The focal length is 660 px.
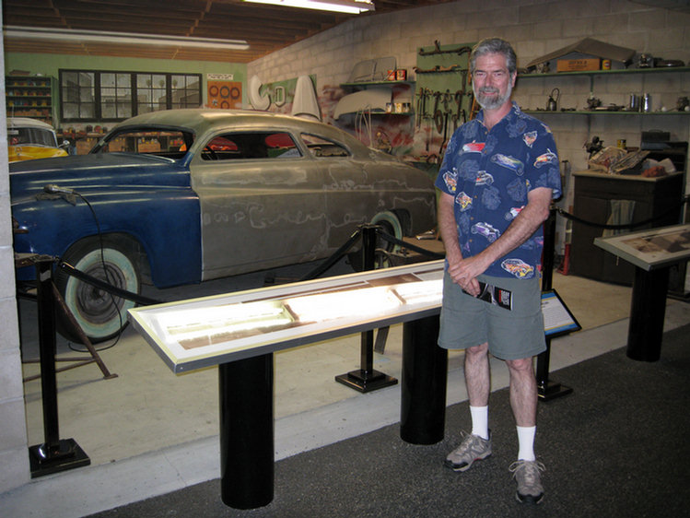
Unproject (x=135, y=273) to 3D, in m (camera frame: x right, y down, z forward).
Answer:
(-1.68, 0.11, 5.30)

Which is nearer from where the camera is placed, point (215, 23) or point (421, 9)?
point (421, 9)

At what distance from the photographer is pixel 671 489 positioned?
3010 millimetres

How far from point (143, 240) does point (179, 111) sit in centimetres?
171

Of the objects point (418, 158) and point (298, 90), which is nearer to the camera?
point (418, 158)

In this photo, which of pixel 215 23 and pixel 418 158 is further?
pixel 215 23

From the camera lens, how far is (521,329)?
288cm

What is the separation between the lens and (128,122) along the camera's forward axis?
6.56 meters

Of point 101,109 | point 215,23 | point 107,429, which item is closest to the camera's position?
point 107,429

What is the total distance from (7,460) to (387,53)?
382 inches

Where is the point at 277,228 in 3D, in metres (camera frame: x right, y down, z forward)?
(-0.61, -0.28, 5.97)

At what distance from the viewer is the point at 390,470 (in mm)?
3164

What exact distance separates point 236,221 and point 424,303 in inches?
111

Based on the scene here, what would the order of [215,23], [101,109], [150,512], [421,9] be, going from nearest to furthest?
[150,512]
[421,9]
[215,23]
[101,109]

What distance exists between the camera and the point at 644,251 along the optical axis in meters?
4.64

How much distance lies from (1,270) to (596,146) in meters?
6.82

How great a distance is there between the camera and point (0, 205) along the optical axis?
2705 mm

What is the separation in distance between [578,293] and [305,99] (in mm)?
8546

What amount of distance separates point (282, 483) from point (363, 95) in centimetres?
942

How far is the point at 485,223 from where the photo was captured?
291 centimetres

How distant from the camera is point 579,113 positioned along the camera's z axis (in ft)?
26.3

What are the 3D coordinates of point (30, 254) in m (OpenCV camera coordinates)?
(-1.53, -0.02, 3.21)

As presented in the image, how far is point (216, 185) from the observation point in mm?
5660
